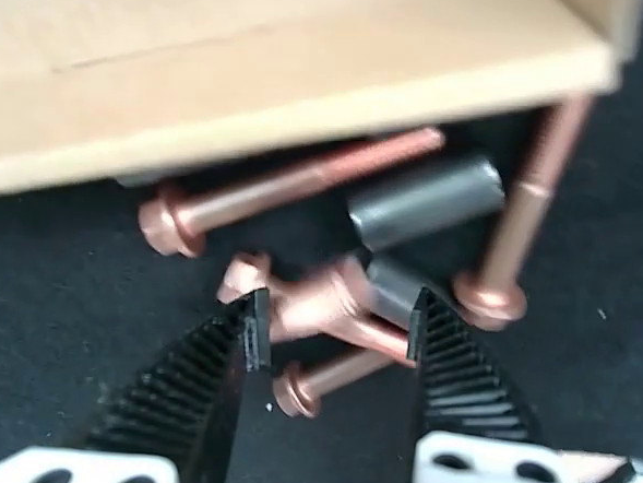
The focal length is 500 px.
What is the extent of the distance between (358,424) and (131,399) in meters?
0.118

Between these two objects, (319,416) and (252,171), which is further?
(319,416)

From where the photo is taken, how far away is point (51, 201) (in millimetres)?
134

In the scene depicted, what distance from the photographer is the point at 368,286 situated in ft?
0.446

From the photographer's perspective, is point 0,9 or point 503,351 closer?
point 0,9

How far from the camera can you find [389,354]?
15.2 centimetres

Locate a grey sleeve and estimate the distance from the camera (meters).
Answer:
[427,202], 0.119 meters

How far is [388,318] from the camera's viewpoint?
0.143 meters

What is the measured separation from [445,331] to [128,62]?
9.0cm

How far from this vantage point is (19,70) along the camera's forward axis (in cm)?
11.3

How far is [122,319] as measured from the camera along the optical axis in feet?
0.523

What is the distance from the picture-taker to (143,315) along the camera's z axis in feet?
0.517

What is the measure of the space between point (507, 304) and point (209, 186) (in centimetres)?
8.8

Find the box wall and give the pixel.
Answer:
(275, 82)

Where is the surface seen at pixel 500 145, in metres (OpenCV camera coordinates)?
(0.043, -0.023, 0.121)

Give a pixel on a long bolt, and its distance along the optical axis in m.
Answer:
[297, 185], 0.117 m

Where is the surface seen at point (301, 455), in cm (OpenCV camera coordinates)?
(-0.8, 8.6, 20.2)

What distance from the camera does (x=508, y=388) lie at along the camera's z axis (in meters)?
0.088

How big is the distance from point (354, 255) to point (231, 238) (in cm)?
3.5
